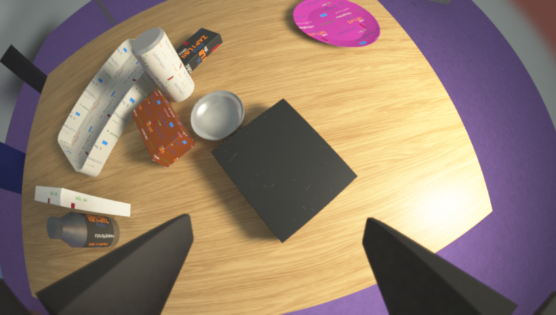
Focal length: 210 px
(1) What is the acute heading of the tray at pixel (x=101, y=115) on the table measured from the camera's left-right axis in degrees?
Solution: 61°
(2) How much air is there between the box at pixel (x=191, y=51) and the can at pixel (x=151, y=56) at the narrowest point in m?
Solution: 0.010 m
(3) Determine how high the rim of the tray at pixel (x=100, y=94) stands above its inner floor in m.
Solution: 0.042 m
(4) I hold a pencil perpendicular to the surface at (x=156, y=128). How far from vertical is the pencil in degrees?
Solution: 0°
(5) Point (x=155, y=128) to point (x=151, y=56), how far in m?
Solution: 0.104 m
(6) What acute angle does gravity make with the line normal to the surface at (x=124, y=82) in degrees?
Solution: 0°
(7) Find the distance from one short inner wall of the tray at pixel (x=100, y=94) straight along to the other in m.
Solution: 0.280 m
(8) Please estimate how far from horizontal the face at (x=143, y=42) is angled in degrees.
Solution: 0°
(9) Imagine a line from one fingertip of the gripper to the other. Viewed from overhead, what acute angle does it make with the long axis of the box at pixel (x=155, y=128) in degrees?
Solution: 50°
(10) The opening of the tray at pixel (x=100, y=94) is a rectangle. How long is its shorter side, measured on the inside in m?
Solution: 0.156 m
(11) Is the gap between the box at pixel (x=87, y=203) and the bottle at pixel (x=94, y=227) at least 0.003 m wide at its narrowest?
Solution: yes
